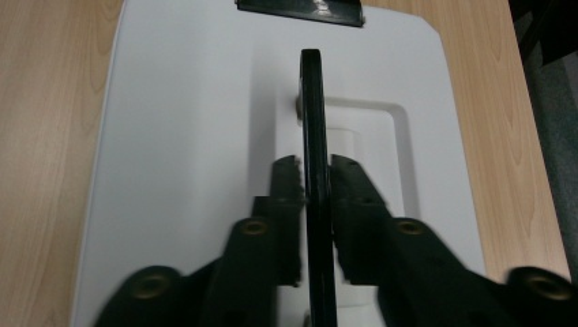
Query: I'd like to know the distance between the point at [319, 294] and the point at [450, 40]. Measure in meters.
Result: 0.405m
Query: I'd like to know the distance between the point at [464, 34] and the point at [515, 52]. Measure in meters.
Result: 0.083m
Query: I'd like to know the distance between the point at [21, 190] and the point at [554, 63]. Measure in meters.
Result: 1.914m
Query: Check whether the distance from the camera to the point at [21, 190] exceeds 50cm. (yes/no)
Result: no
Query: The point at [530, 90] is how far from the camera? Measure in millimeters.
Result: 1298mm
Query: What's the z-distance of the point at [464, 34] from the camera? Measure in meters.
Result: 0.386m
